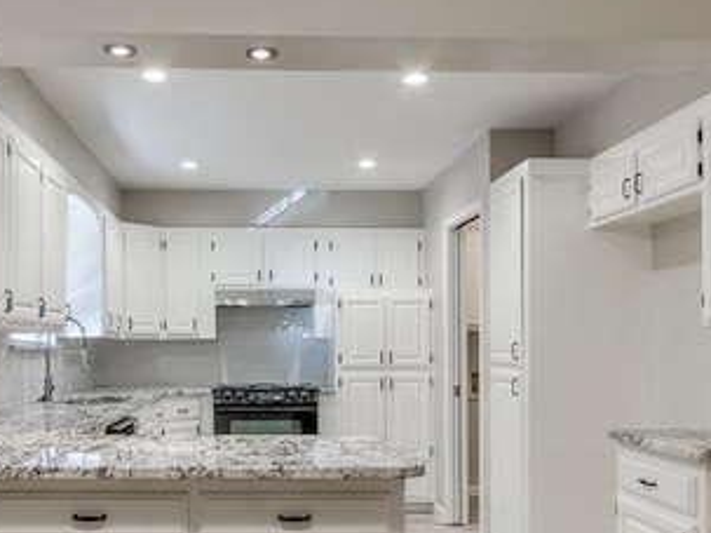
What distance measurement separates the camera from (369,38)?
249 centimetres

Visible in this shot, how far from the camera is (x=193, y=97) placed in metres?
4.04

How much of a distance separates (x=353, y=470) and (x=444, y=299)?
146 inches

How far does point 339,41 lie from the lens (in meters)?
2.51

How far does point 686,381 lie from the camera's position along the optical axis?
3640 millimetres

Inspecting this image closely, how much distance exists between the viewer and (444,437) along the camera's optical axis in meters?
5.61

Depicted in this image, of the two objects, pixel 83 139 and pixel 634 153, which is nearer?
pixel 634 153

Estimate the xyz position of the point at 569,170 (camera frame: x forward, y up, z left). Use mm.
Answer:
(4027, 467, -1064)

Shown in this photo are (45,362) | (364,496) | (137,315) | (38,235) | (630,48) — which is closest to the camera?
(364,496)

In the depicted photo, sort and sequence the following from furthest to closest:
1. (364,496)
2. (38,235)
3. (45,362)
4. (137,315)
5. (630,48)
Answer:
(137,315) → (45,362) → (38,235) → (630,48) → (364,496)

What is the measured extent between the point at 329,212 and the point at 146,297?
163 cm

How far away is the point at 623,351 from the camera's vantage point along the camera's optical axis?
398 centimetres

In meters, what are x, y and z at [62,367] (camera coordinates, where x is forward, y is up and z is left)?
(4.97, -0.68, 1.97)

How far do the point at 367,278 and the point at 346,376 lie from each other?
85cm

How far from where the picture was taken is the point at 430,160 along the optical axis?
17.9 feet

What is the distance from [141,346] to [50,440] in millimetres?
3773

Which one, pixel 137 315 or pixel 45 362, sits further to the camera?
pixel 137 315

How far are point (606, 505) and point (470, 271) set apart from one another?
299 cm

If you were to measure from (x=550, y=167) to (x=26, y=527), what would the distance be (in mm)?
3005

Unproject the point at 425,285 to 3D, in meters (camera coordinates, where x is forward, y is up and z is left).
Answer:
(6.13, -0.17, -0.54)

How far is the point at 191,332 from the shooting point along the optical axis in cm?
602

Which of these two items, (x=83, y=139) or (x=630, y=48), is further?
(x=83, y=139)

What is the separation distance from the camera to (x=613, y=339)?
3.98 m
